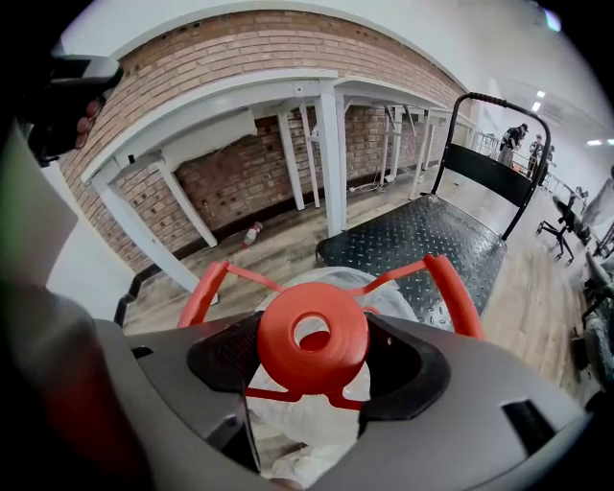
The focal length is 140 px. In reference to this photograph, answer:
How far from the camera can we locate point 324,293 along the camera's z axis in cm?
8.7

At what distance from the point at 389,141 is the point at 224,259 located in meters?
1.769

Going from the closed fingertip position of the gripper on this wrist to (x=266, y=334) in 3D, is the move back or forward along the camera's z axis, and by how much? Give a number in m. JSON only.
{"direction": "back", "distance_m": 0.035}

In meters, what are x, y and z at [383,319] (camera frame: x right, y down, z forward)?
(0.039, 0.042, 0.071)

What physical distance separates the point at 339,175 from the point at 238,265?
2.463 ft

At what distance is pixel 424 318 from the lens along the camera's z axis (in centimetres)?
33.5

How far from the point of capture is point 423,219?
63.0 cm

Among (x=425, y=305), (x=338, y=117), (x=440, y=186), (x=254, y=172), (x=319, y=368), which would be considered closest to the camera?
(x=319, y=368)

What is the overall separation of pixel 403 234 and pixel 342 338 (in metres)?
0.645

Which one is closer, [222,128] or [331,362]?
[331,362]

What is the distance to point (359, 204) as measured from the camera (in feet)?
3.604

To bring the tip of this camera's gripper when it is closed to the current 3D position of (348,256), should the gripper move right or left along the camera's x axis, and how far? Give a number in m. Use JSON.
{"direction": "right", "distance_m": 0.143}

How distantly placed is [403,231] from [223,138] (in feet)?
3.106

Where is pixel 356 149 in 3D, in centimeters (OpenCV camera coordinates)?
(36.7, -82.3, 107.9)

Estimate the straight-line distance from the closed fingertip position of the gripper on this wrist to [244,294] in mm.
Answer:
719

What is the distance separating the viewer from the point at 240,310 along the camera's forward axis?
25.26 inches

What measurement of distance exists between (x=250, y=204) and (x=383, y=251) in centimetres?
92.2

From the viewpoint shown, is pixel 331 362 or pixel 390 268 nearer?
pixel 331 362

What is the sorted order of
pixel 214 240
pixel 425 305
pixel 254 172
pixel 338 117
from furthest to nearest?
pixel 214 240 → pixel 254 172 → pixel 338 117 → pixel 425 305

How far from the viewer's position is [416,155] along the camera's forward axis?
1.415 meters

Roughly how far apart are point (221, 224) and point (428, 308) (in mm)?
1259

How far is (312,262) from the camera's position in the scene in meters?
0.765

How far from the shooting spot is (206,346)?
0.043 m

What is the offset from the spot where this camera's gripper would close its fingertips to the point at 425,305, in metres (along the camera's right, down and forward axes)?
(0.353, 0.134, 0.256)

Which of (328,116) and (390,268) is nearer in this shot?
(328,116)

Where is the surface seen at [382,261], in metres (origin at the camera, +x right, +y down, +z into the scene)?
(0.255, 0.060, 0.504)

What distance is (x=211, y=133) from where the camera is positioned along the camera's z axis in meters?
0.485
